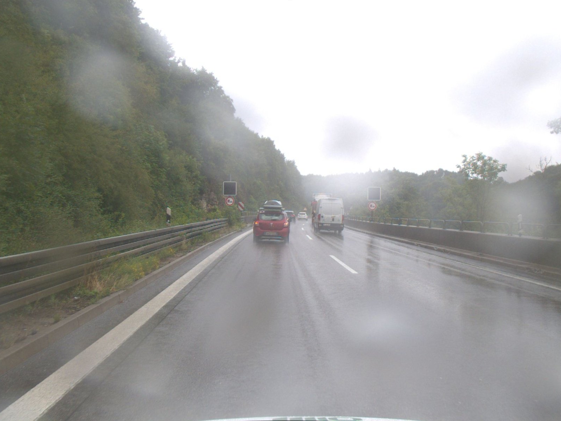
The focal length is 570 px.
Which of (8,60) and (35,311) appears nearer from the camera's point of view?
(35,311)

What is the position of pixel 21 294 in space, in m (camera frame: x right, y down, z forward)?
(-3.33, 1.02, 7.34)

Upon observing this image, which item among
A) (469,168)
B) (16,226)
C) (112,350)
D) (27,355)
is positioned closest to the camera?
(27,355)

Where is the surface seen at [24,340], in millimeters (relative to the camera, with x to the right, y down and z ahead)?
(-2651, 1281, 5901)

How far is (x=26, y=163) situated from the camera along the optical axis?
11.3 metres

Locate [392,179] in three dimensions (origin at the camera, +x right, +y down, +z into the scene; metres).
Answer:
(9.45, -2.51, 47.73)

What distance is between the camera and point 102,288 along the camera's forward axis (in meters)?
9.44

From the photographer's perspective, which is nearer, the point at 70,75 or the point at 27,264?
the point at 27,264

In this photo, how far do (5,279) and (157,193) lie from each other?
25245mm

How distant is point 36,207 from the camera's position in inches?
465

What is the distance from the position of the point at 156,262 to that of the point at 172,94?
213ft

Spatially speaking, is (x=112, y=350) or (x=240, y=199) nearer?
(x=112, y=350)

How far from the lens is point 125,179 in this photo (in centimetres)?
2131

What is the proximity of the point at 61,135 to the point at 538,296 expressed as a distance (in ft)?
47.3

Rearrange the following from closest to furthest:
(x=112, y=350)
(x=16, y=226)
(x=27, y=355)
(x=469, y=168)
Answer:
1. (x=27, y=355)
2. (x=112, y=350)
3. (x=16, y=226)
4. (x=469, y=168)

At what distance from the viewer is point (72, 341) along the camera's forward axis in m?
6.66

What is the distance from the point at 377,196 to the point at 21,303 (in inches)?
1672

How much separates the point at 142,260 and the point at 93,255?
392cm

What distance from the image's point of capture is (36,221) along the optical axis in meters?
11.7

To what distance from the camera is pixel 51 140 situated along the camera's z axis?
547 inches

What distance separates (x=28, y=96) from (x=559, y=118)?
104ft

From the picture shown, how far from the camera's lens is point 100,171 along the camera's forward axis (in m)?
17.5

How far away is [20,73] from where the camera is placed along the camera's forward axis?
13390mm
